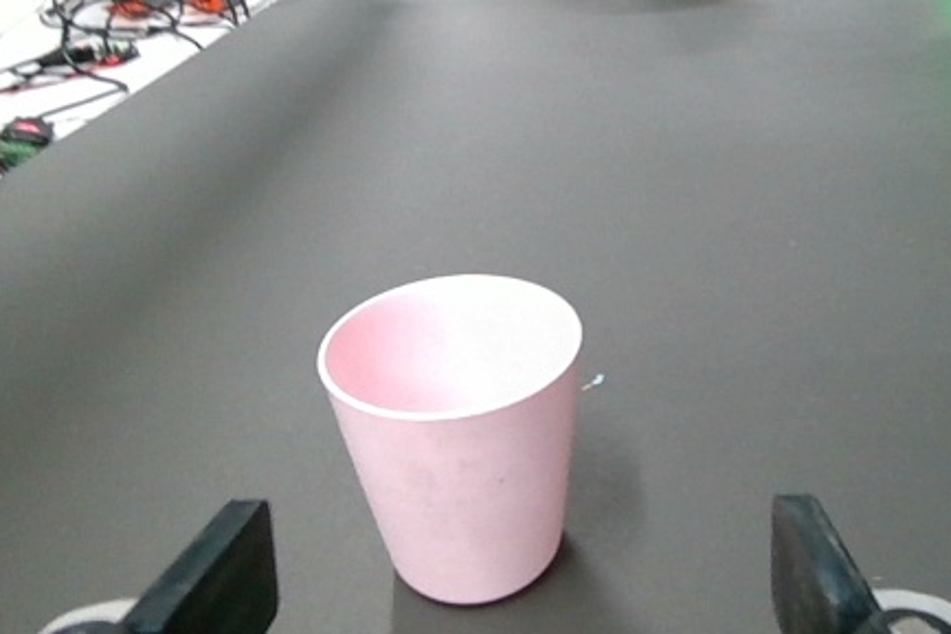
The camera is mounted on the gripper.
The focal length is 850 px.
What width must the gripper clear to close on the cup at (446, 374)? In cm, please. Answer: 6.5 cm.
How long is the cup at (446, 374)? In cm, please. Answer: 10.1 cm.
